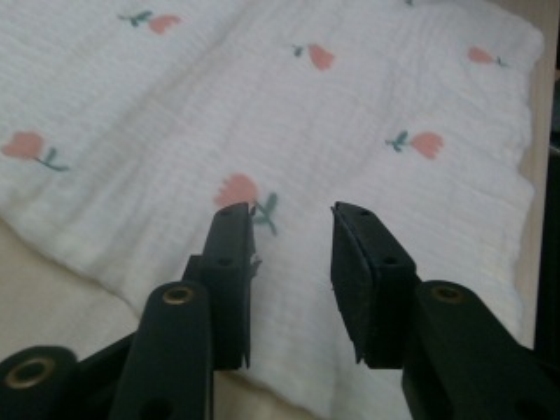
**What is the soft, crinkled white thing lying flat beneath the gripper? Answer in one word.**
Cloth

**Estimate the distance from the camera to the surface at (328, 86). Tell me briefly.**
0.194 m or so.

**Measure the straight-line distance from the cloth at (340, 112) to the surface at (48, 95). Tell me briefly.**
Approximately 0.131 m.

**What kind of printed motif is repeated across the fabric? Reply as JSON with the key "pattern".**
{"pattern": "flowers"}

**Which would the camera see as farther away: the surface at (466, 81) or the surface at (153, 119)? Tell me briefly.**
The surface at (466, 81) is more distant.

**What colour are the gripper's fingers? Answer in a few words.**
Black or very dark

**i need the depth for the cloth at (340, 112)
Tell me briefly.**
Its depth is about 0.187 m.

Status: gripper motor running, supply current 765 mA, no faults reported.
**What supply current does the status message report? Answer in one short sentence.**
The reported supply current is 765 mA.

